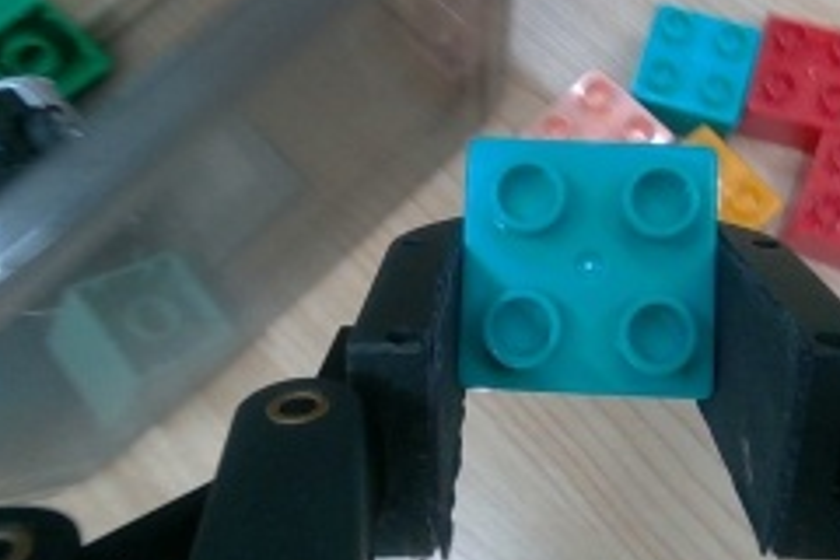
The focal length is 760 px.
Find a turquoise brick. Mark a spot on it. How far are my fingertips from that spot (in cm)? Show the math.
Where the fingertips would meet: pixel (566, 294), depth ≈ 11.2 cm
Turquoise brick: pixel (586, 271), depth ≈ 9.9 cm
Forward = object depth − fingertip depth = 9.9 − 11.2 = -1.3 cm
Right of the fingertips ≈ 0.2 cm
Down from the fingertips ≈ -0.4 cm
Straight-line distance = √(forward² + right² + down²) = √((-1.3)² + 0.2² + (-0.4)²) = 1.4 cm
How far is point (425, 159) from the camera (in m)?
0.22
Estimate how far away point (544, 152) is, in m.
0.10
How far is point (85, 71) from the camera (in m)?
0.24
